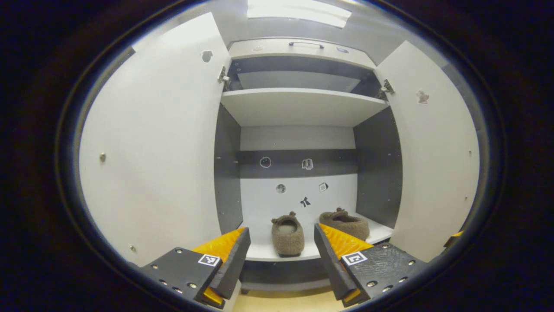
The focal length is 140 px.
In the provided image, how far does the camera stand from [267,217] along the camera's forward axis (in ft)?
1.675

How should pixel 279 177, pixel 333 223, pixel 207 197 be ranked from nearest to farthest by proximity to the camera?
pixel 207 197 → pixel 333 223 → pixel 279 177

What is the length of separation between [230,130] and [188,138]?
0.841 feet

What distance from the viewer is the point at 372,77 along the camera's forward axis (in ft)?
1.071

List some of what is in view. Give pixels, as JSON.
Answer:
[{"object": "shelf", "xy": [381, 234]}]

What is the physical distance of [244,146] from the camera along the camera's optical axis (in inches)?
21.16

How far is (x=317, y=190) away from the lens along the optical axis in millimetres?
529

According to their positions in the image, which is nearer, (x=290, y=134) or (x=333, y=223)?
(x=333, y=223)

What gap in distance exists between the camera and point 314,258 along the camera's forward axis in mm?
275

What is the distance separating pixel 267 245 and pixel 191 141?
0.380 meters

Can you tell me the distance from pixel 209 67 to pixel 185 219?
354 mm

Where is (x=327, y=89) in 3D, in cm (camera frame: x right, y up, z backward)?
(18.9, 29.2, -42.9)

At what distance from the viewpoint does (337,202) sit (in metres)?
0.528

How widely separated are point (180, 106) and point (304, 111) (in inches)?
14.74

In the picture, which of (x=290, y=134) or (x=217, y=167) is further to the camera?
(x=290, y=134)

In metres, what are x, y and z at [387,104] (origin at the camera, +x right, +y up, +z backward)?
(0.359, 0.199, -0.305)

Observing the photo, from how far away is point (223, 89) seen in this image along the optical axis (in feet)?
1.117

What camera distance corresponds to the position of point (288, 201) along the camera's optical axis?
20.45 inches
